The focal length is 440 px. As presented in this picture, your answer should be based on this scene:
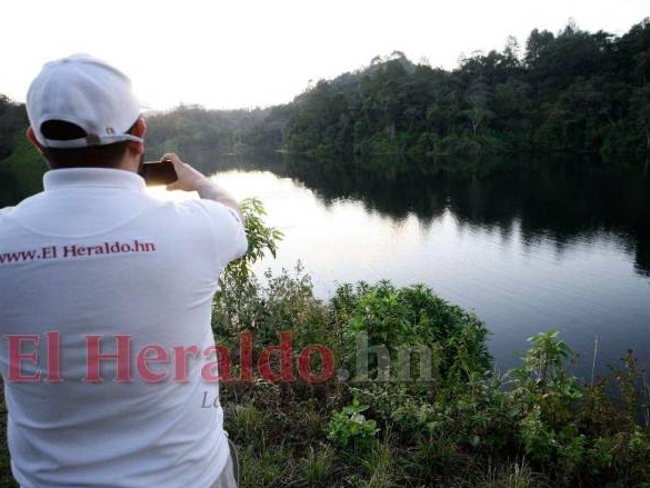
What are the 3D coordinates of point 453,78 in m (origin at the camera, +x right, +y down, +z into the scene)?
(21.26, -27.23, 68.95)

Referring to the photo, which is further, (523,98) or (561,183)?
(523,98)

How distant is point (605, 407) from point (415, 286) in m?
5.61

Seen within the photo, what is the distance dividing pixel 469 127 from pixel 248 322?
66573mm

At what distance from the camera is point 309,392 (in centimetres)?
428

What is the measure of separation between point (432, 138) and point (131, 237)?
6850 cm

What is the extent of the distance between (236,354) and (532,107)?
2695 inches

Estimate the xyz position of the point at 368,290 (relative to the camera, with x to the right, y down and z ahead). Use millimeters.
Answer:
(857, 881, 8425)

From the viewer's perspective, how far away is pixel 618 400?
724 cm

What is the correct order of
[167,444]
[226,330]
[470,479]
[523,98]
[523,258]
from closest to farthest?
[167,444] → [470,479] → [226,330] → [523,258] → [523,98]

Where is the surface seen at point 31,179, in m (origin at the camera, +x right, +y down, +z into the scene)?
(-33.56, -7.55, 51.48)

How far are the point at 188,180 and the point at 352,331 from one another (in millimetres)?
3841

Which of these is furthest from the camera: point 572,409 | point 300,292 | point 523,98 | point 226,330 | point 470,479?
point 523,98

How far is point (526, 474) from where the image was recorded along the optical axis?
9.66 feet

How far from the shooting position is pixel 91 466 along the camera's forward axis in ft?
3.54

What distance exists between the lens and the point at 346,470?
10.5 ft

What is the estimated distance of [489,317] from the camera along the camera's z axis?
11.8m

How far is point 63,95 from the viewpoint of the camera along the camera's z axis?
1048mm

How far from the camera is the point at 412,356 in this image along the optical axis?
211 inches

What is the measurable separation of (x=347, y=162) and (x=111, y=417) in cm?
6579

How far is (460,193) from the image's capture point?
3247 cm

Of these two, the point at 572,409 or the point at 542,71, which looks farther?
the point at 542,71
